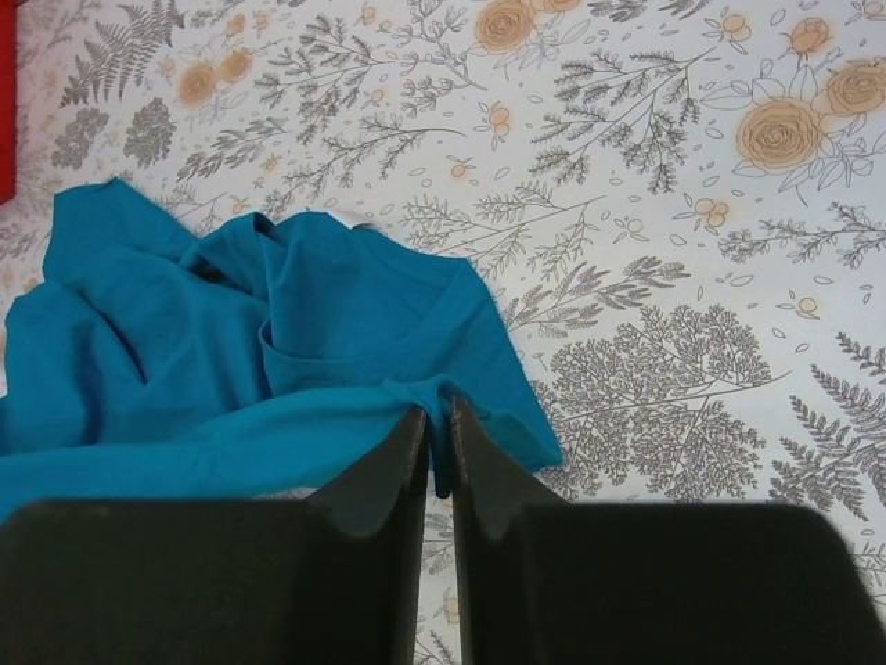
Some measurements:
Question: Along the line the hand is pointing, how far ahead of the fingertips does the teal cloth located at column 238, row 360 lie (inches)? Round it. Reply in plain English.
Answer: The teal cloth is 5 inches ahead.

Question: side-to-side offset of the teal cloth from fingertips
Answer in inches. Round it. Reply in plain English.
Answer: Maybe 5 inches left.

